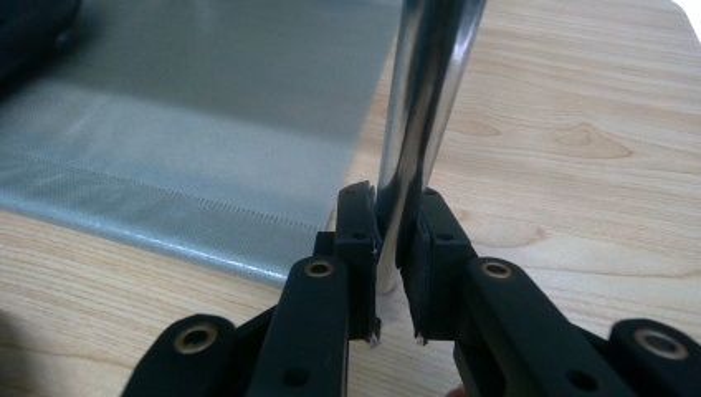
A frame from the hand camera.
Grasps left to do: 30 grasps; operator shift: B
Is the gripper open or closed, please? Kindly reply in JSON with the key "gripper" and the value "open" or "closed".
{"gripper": "closed"}
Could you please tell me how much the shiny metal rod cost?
I'm afraid I can't tell what the rod cost from a photo.
dist point (521, 75) to the rack leg @ (420, 91), in inches? Answer in JSON.
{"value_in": 7.8}
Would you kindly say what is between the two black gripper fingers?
A shiny metal rod is between the two gripper fingers.
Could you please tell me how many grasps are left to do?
30 grasps
